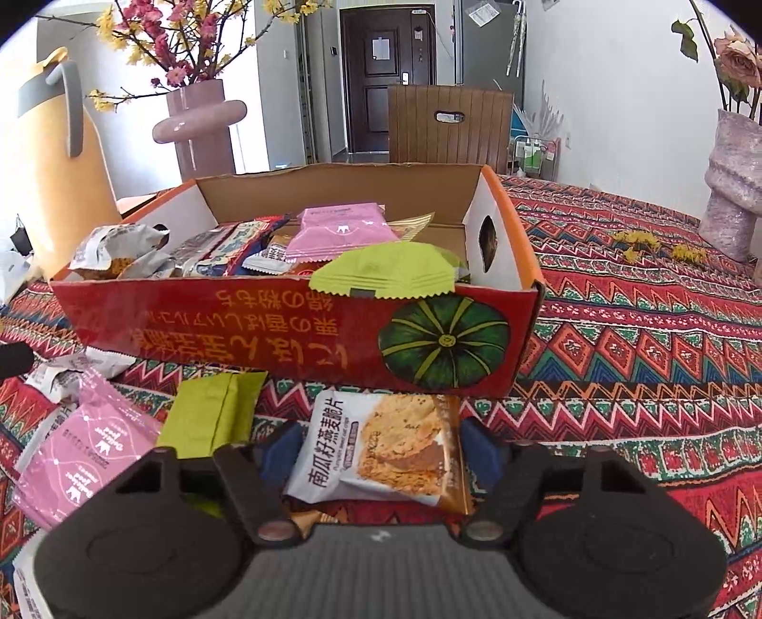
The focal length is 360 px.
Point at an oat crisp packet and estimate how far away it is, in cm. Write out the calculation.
Position in the image: (369, 445)
Opposite edges: (304, 444), (461, 455)
Apparent span = sqrt((461 - 304)^2 + (455 - 444)^2) = 157 px
Real span ≈ 5.6 cm
Depth = focal length * real span / apparent span = 360 * 5.6 / 157 = 12.8 cm
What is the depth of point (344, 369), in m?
0.18
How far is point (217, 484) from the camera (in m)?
0.08
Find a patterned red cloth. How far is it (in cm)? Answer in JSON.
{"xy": [644, 357], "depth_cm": 19.7}
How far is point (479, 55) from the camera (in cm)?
203.6
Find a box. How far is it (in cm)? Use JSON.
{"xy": [274, 325], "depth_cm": 16.5}
